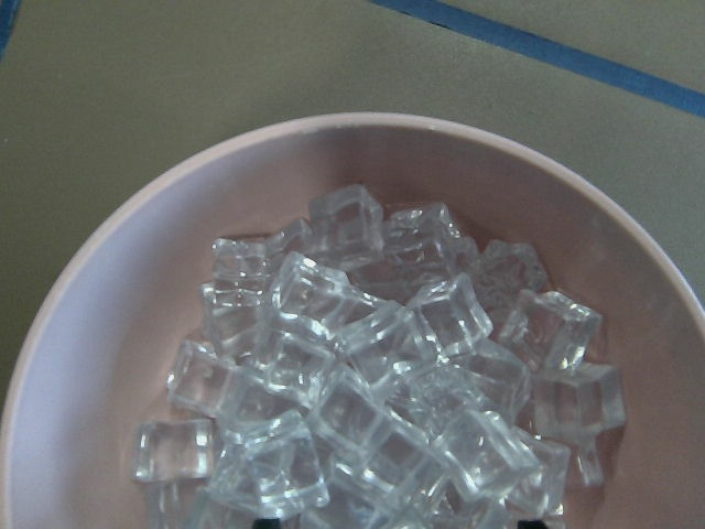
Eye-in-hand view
Prompt: depth of the point at column 60, row 170
[inches]
Response: 9.3

Prompt: Verify: the point at column 579, row 68 has smaller depth from the camera than the point at column 403, row 384. Write 1 for yes and 0 for no.
Response: 0

Prompt: Not the pixel distance, the real one: how far is the point at column 514, row 118 from the point at column 60, row 170? [inches]
Response: 8.3

